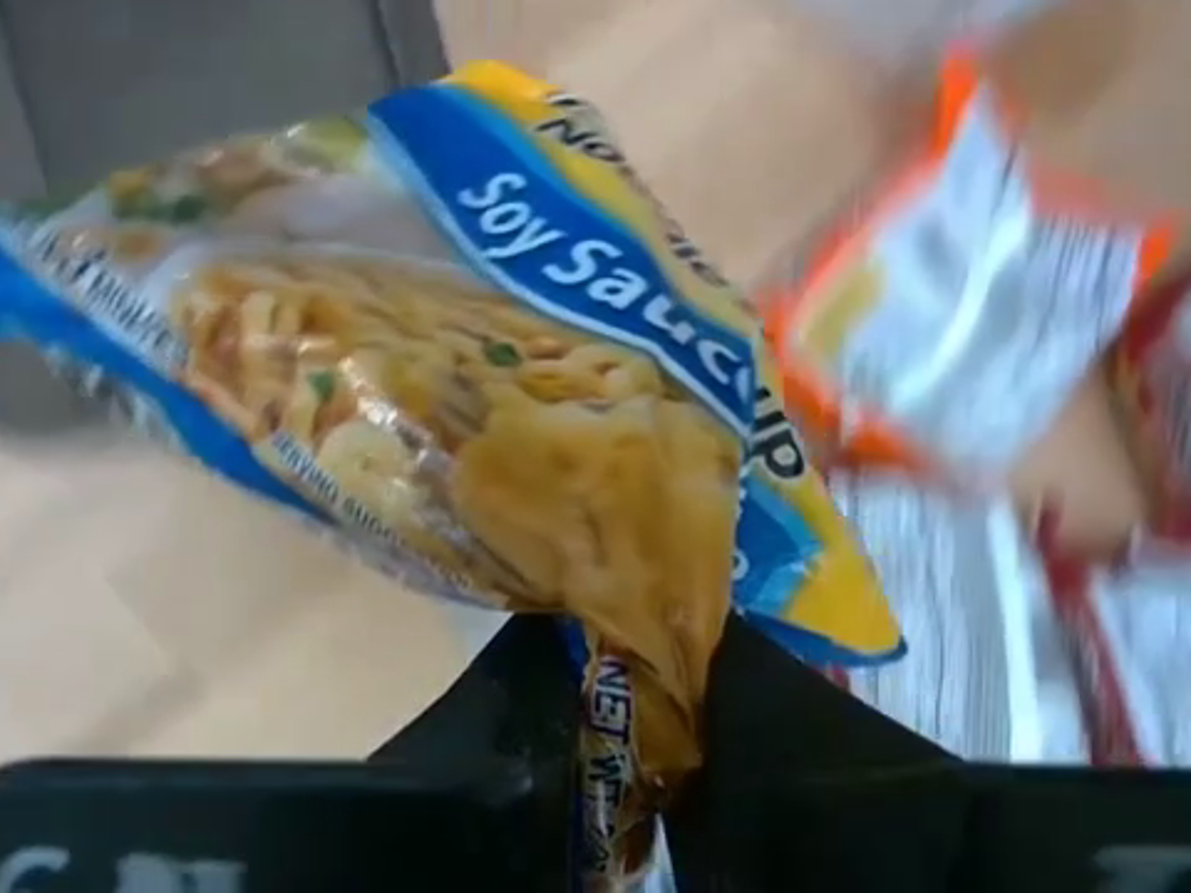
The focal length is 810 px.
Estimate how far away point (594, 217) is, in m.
0.104
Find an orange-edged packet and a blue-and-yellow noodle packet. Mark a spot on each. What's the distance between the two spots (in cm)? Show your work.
Orange-edged packet: at (941, 326), depth ~ 28.6 cm
Blue-and-yellow noodle packet: at (395, 301), depth ~ 9.1 cm
Difference in the image plane ~ 16.4 cm
Depth difference = 28.6 - 9.1 = 19.5 cm
Total distance = sqrt(difference in the image plane**2 + depth difference**2) = sqrt(16.4**2 + 19.5**2) = 25.5 cm
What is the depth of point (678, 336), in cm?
9.4
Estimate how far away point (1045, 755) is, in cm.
27.3
